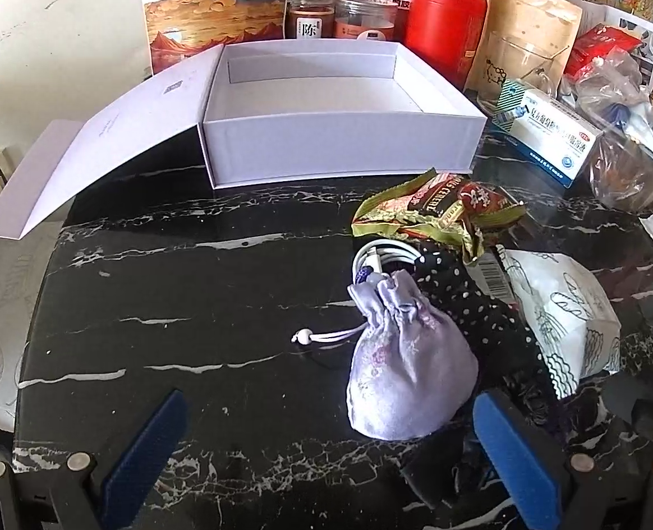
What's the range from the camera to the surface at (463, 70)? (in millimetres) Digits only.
399
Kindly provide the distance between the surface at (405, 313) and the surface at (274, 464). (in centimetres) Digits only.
9.5
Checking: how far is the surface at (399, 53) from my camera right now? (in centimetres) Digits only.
38.7
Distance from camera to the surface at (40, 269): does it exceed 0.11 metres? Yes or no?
yes
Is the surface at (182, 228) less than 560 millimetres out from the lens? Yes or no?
yes
